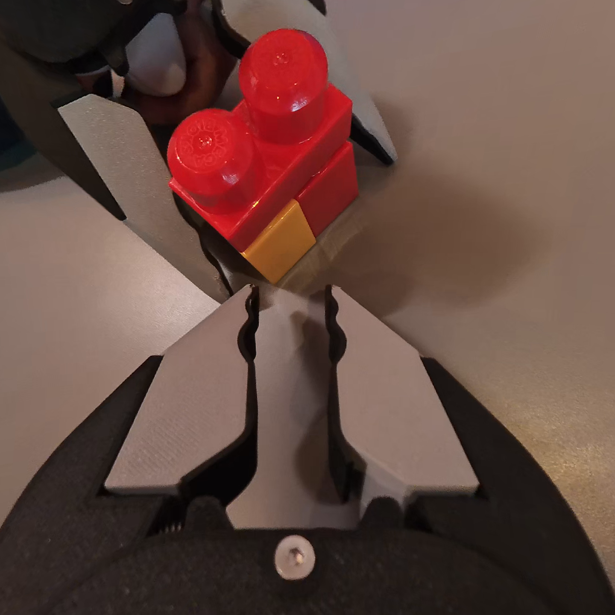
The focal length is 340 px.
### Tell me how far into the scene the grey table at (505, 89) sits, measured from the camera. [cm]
17.4 cm.

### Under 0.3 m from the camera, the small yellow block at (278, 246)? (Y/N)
Y.

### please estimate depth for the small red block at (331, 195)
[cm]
15.3 cm.

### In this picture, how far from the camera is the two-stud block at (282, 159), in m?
0.116 m.

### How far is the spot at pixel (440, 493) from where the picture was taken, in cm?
6.3 cm.

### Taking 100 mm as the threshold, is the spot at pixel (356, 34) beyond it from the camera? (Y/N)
Y.

